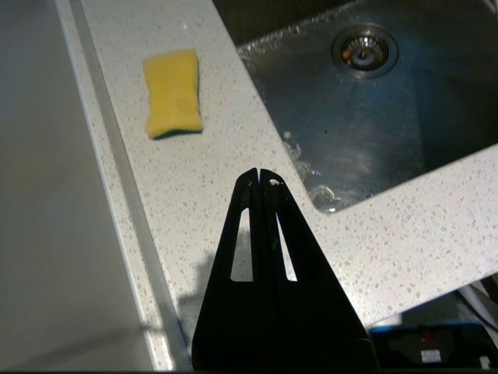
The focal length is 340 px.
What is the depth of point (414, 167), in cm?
52.8
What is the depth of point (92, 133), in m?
0.319
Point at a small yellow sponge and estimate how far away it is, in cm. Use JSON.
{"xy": [170, 68], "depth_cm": 35.4}
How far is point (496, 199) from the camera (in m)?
0.296
